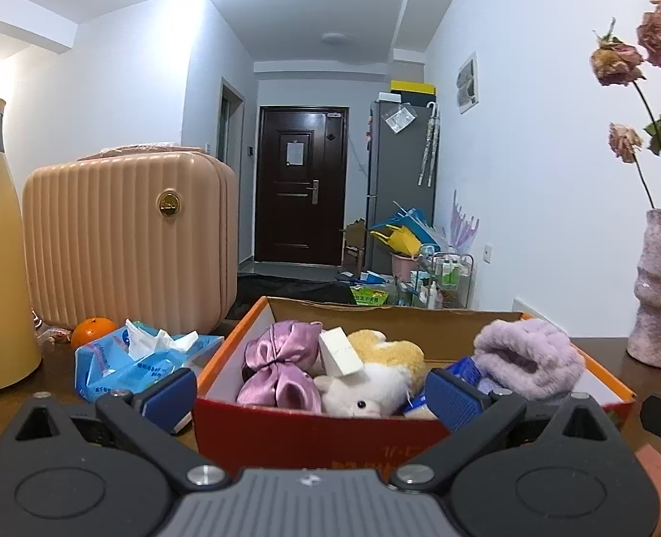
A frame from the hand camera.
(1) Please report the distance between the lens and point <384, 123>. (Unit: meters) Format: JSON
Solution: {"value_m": 2.78}
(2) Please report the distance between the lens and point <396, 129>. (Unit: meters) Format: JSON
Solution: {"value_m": 2.78}
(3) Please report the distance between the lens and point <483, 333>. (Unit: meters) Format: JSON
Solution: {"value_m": 0.29}
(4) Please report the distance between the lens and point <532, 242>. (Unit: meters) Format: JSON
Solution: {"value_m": 1.26}
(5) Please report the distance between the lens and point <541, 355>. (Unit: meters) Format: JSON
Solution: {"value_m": 0.22}
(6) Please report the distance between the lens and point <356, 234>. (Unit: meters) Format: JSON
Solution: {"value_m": 4.02}
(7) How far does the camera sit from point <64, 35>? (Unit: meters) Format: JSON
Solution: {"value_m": 2.09}
